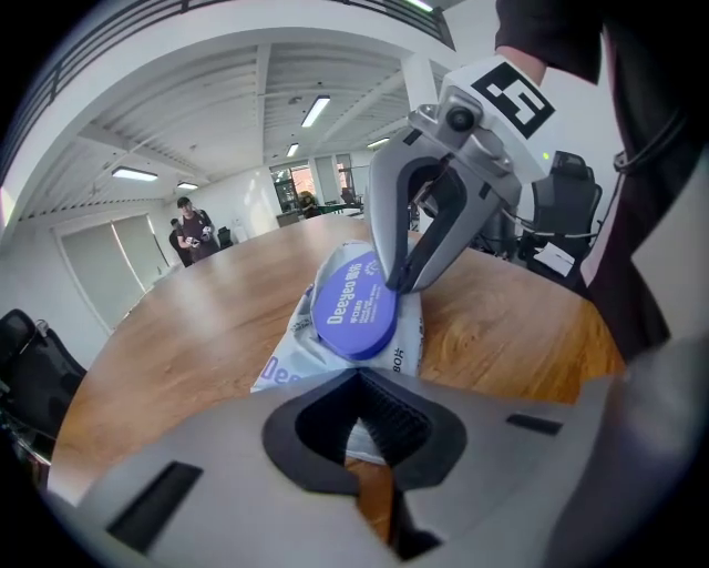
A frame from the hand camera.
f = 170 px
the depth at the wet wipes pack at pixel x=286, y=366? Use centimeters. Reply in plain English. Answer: The distance from the camera to the wet wipes pack at pixel x=286, y=366 is 10.3cm.
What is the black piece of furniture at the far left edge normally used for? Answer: Sitting on
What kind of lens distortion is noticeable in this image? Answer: Wide-angle fisheye distortion
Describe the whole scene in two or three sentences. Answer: Two grey grippers are at a wooden table in a white-walled room, with one reaching towards a white package that has a purple lid. Black office chairs stand around the table, and people are visible in the background on the left. Strip lights hang from the white ceiling, and part of a person in dark clothing appears on the right.
